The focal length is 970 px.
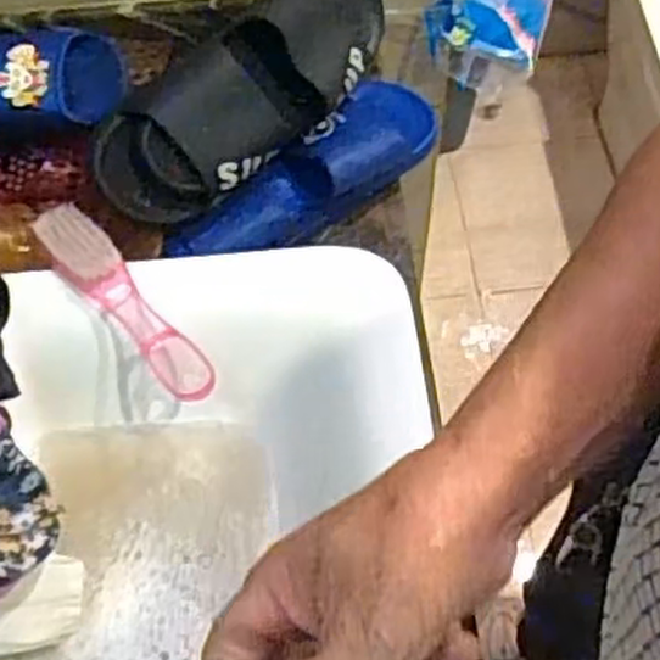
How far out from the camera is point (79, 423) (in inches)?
30.38

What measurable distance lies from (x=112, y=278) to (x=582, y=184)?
121.6cm

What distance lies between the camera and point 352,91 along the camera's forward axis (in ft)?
2.81

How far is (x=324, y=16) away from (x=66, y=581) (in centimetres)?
48.3

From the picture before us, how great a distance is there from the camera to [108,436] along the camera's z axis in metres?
0.77

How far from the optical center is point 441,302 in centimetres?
165.6

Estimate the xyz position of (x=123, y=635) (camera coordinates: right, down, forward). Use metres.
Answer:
(-0.140, 0.207, 0.715)

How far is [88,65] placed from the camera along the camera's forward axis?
0.80 m

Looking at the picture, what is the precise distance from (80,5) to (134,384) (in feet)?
1.16

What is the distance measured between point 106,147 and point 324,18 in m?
0.22

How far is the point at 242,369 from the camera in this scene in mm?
744

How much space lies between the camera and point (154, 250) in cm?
80.4

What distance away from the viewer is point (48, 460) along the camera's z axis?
75.6cm

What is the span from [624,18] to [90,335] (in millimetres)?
1514

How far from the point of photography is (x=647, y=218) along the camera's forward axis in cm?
41.7

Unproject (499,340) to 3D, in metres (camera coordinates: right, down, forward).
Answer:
(0.286, 0.014, 1.610)

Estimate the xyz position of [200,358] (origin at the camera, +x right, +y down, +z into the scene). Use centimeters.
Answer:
(-9.1, 1.8, 71.0)
